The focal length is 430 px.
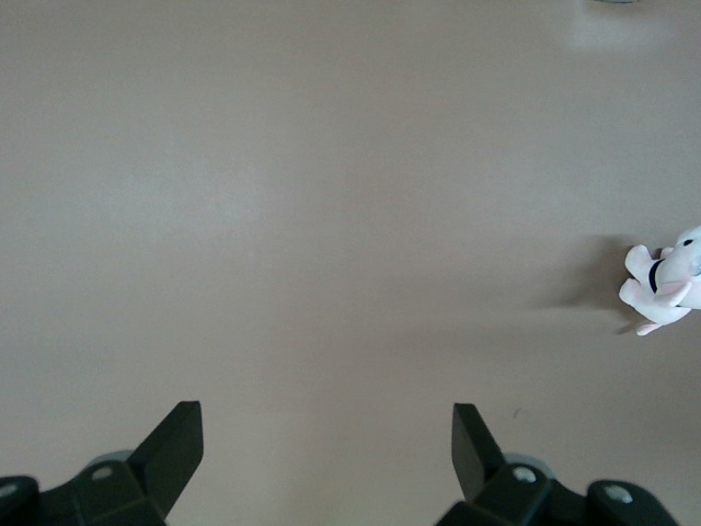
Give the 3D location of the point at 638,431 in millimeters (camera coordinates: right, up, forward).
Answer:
(472, -272, 699)

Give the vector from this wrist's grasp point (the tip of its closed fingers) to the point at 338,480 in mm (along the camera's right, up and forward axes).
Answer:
(-14, -285, 525)

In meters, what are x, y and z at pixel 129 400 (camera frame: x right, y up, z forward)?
(-0.354, -0.209, 0.665)

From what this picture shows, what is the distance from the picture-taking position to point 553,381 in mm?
687

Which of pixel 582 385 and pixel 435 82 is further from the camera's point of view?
pixel 582 385

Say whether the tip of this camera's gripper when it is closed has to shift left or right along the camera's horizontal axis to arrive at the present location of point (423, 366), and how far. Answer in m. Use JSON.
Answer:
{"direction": "right", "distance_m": 0.121}

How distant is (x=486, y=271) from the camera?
66.7 cm

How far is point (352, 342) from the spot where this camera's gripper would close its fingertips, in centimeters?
50.8

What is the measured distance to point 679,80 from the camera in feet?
2.15

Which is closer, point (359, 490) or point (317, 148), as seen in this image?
point (317, 148)

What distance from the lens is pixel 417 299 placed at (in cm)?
66.7

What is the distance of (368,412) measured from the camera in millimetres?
680

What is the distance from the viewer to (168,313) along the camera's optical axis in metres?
0.66

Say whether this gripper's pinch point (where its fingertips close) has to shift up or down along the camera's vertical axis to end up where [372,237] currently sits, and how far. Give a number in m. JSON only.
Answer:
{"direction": "up", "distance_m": 0.109}

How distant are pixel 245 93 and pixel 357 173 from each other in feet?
0.67

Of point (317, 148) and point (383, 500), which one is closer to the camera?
point (317, 148)

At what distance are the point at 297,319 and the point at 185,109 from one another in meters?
0.36

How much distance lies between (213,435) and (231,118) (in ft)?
1.62

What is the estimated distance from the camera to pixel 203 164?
25.10 inches

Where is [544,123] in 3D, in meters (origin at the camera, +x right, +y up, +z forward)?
(0.295, 0.223, 0.651)

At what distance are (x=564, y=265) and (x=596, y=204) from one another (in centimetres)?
10.8

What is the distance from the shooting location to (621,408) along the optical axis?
0.69 meters

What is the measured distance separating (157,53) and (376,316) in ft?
1.68

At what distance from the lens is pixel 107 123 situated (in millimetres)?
627

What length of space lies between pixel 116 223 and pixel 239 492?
1.539 ft
